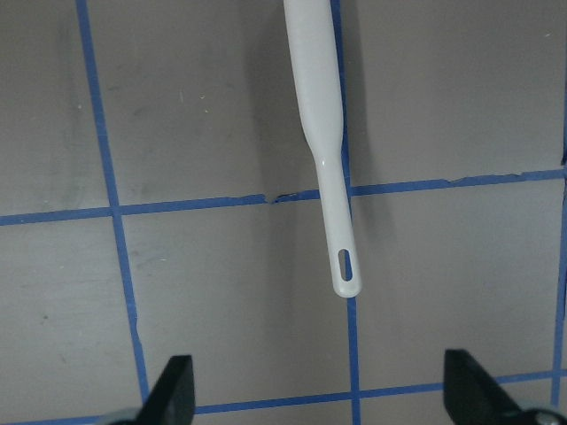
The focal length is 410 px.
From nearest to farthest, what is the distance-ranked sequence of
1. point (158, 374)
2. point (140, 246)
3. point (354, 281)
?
point (354, 281)
point (140, 246)
point (158, 374)

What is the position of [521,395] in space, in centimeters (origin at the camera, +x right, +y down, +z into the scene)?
(28.0, 21.5, 48.4)

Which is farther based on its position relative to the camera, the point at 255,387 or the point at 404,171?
the point at 255,387

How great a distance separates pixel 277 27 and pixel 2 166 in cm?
30.4

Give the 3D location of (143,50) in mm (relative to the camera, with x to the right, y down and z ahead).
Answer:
(-135, -156, 391)

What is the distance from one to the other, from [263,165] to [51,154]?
0.21 meters

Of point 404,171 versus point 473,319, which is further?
point 473,319

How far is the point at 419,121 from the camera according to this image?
415 millimetres

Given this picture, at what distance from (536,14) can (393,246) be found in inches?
10.51

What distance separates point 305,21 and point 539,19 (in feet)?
0.79

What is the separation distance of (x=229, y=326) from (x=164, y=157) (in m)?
0.19

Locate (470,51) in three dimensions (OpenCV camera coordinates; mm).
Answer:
(183, -160, 404)

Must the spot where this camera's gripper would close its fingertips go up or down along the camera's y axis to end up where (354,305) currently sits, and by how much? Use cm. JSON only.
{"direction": "down", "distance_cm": 4.2}

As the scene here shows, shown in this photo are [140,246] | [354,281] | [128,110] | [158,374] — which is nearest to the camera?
[354,281]

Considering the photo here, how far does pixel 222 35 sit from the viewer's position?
0.39 m

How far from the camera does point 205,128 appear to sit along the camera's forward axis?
0.41 m

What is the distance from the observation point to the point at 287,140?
1.357ft

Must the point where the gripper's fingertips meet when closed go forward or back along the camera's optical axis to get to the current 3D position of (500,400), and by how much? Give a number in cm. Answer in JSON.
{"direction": "back", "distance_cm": 5.0}

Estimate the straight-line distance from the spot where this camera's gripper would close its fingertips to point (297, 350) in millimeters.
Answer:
314

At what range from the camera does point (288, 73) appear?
0.40 metres

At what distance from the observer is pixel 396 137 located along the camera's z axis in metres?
0.42

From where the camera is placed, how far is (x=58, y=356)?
0.45m

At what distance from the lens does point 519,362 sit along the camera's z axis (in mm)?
475

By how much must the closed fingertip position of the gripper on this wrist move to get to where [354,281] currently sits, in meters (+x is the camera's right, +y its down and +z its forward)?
(0.048, 0.000, 0.192)

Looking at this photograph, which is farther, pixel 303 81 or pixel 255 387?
pixel 255 387

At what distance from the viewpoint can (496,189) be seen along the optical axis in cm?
43.3

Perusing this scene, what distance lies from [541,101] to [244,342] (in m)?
0.40
